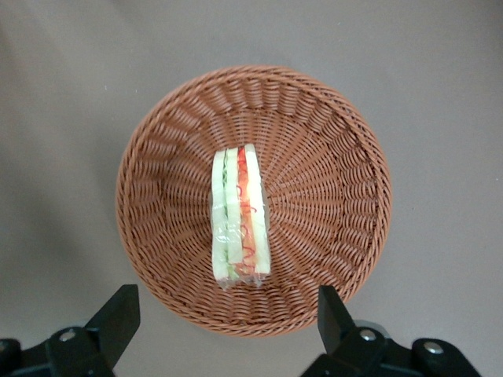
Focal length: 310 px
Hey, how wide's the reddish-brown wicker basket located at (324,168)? 291 millimeters
